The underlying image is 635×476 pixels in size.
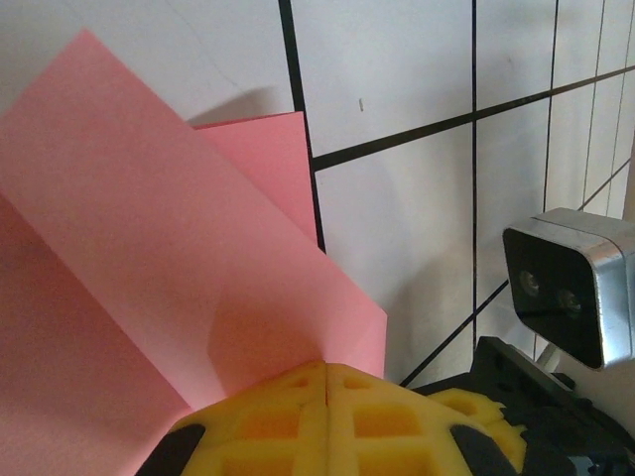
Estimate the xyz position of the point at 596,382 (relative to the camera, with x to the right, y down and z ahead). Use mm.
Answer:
(99, 50, 137)

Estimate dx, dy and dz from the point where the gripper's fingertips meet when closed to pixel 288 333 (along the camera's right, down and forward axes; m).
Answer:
(-0.008, -0.012, 0.001)

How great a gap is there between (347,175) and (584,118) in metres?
0.27

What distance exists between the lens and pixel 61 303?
71 mm

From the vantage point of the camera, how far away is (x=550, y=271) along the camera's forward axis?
0.12m

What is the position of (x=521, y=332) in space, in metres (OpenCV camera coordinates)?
(0.140, 0.063, 0.266)

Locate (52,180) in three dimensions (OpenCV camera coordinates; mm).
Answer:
(-44, -10, 66)

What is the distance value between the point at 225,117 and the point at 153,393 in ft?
0.21

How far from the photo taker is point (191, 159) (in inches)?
3.11

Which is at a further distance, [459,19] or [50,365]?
[459,19]

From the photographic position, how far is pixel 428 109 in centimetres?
14.5

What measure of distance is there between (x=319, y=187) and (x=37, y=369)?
77 millimetres

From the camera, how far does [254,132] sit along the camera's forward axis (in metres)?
0.09

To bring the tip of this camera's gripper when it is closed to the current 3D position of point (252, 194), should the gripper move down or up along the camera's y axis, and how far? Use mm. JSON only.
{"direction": "up", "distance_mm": 44}

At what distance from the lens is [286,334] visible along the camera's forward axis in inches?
3.72

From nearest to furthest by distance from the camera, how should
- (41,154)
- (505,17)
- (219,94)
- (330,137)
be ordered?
(41,154)
(219,94)
(330,137)
(505,17)

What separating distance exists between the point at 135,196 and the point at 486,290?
0.626 ft

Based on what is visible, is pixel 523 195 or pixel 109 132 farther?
pixel 523 195

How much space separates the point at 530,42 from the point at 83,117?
0.22 metres

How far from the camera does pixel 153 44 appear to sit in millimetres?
76

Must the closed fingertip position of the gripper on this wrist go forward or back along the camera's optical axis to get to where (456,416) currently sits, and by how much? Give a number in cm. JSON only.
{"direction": "back", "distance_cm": 2.7}

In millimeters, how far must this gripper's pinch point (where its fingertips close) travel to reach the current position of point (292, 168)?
53

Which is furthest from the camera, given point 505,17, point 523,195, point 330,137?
point 523,195

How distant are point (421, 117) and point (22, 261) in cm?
12.6

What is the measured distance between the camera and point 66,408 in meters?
0.07

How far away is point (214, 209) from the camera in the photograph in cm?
8.2

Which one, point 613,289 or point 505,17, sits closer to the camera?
point 613,289
